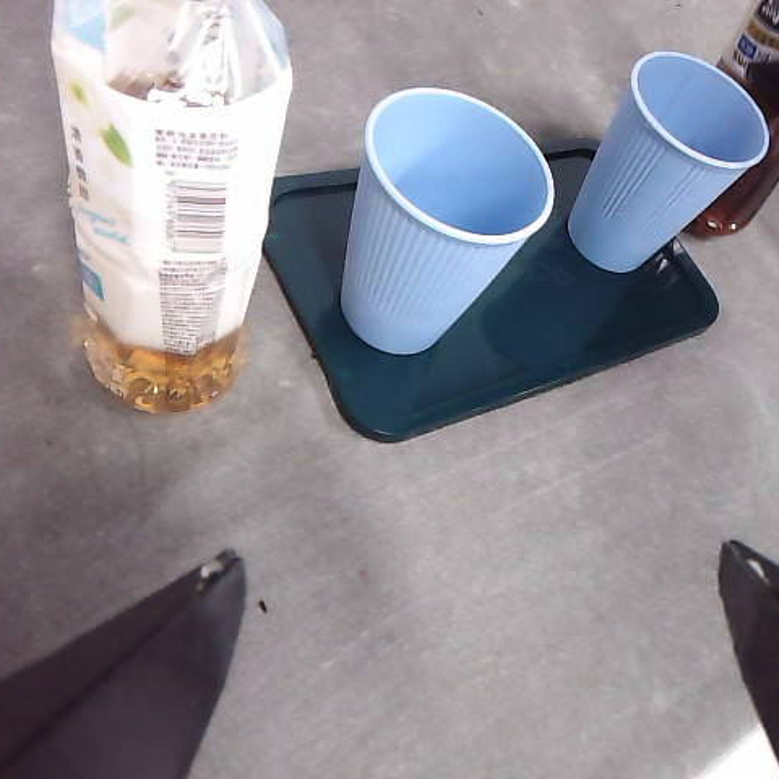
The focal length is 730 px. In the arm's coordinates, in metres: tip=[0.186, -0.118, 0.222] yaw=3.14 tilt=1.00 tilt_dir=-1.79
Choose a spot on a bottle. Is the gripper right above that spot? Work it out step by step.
Bottle: at (174, 88)
Where the gripper would land: (321, 757)
Error right in the picture ≈ -0.077 m
Error up in the picture ≈ 0.127 m
Picture right, in the arm's axes = (cos(yaw), sin(yaw)) = (cos(3.14), sin(3.14)) = (-1.000, 0.002)
Picture up, in the arm's axes = (-sin(yaw), cos(yaw)) = (-0.002, -1.000)
Move = error right * picture right + error up * picture up = -0.077 * (-1.000, 0.002) + 0.127 * (-0.002, -1.000) = (0.077, -0.127) m
Goal = tip + move = (0.186, -0.118) + (0.077, -0.127) = (0.263, -0.245) m
Length of the move = sqrt(0.077^2 + (-0.127)^2) = 0.149 m
Lined up (within 0.02 m)? 0.149 >= 0.02, so no
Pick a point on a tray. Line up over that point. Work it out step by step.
Tray: at (557, 320)
Where the gripper would land: (321, 757)
Error right in the picture ≈ 0.107 m
Error up in the picture ≈ 0.231 m
Picture right, in the arm's axes = (cos(yaw), sin(yaw)) = (cos(3.14), sin(3.14)) = (-1.000, 0.002)
Picture up, in the arm's axes = (-sin(yaw), cos(yaw)) = (-0.002, -1.000)
Move = error right * picture right + error up * picture up = 0.107 * (-1.000, 0.002) + 0.231 * (-0.002, -1.000) = (-0.107, -0.231) m
Goal = tip + move = (0.186, -0.118) + (-0.107, -0.231) = (0.079, -0.349) m
Length of the move = sqrt((-0.107)^2 + (-0.231)^2) = 0.255 m
Already lined up (within 0.02 m)? 0.255 >= 0.02, so no
